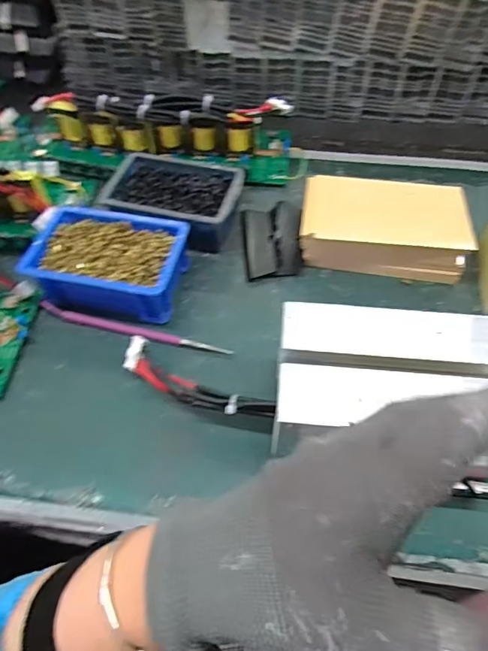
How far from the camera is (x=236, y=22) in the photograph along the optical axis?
1.905ft

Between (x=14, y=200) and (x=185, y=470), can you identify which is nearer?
(x=185, y=470)

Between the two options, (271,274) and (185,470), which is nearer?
(185,470)

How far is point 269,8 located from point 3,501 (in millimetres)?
633

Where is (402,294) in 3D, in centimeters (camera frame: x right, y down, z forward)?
(16.6, -3.3, 46.2)

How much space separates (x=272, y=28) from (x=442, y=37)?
21.6 cm

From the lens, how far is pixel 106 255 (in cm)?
44.7

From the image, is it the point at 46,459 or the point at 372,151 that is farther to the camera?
the point at 372,151

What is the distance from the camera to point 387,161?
1.967 feet

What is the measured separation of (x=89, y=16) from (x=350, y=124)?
1.315ft

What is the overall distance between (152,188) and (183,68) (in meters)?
0.255

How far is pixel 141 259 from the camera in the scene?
43.7 cm

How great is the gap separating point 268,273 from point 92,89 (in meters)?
0.479

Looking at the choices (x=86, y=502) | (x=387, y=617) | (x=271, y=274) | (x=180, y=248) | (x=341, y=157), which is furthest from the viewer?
(x=341, y=157)

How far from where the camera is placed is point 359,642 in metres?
0.154

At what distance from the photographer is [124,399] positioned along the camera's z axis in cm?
40.1

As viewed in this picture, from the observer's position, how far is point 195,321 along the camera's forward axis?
1.469ft

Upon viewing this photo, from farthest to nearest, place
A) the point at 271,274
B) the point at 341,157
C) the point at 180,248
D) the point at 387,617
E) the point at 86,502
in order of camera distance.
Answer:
the point at 341,157
the point at 271,274
the point at 180,248
the point at 86,502
the point at 387,617

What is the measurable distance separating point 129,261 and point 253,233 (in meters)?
0.147

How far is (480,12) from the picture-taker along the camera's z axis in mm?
521

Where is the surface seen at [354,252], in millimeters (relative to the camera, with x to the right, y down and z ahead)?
(118, -77, 466)

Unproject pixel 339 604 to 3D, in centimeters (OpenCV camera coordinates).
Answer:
(3.4, 9.9, 15.5)

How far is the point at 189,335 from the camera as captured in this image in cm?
43.4
